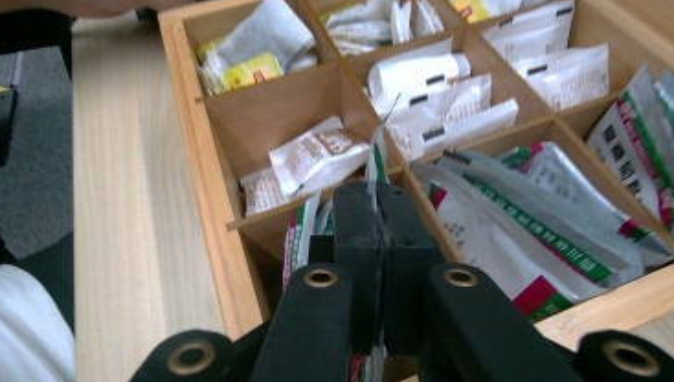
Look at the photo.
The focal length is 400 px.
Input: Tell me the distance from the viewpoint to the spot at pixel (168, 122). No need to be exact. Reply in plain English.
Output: From the lens, the spot at pixel (168, 122) is about 0.27 meters away.
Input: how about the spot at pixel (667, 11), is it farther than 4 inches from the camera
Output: Yes.
